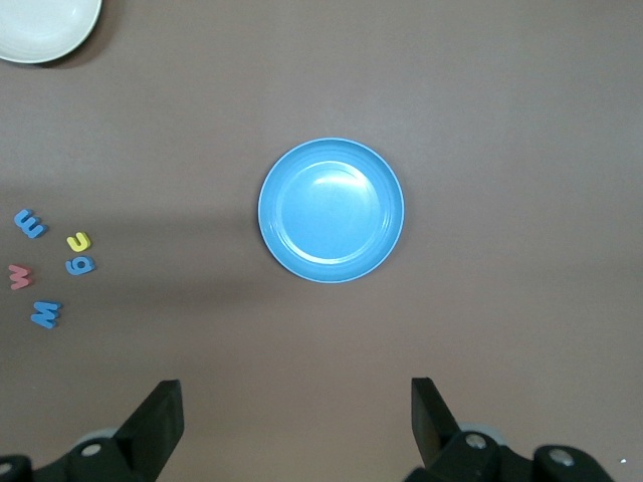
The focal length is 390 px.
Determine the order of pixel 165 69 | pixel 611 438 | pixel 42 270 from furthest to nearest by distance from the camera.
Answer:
pixel 611 438, pixel 42 270, pixel 165 69

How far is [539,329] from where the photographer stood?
59.6 centimetres

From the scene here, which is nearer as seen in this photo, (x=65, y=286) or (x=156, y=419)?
(x=156, y=419)

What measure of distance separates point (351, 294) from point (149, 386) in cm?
33.4

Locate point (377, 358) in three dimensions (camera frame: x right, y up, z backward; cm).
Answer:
(8.2, -17.7, -59.1)

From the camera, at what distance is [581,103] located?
0.541 m

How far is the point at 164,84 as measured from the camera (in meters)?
0.510

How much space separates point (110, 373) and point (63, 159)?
12.37 inches

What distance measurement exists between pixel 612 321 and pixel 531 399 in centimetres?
17.3

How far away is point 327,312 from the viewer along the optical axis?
0.575 meters

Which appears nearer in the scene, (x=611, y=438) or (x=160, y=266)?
(x=160, y=266)

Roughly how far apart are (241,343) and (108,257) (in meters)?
0.226

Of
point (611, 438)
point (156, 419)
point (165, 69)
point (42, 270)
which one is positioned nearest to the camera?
point (156, 419)

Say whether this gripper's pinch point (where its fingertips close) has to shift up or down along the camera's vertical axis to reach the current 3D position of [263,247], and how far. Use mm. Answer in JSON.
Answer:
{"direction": "up", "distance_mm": 53}

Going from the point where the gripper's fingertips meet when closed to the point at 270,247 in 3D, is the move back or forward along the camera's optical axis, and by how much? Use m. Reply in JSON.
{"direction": "forward", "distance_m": 0.366}

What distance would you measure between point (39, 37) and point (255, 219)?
13.89 inches

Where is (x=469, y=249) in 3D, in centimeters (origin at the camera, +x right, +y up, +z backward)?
(21.4, -1.0, -56.8)

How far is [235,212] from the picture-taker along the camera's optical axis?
543 mm

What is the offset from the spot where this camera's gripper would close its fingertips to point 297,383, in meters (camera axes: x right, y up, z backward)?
(-0.028, -0.155, -0.428)

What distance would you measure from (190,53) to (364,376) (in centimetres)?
51.8

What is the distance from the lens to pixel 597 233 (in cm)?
57.4

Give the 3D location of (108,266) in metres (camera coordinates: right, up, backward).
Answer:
(-0.306, -0.034, -0.548)

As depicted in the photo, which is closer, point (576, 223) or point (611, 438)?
point (576, 223)

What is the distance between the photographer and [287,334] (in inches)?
22.76

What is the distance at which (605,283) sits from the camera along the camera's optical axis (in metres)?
0.588

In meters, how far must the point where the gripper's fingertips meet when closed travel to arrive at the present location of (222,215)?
0.413

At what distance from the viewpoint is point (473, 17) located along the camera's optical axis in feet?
1.692
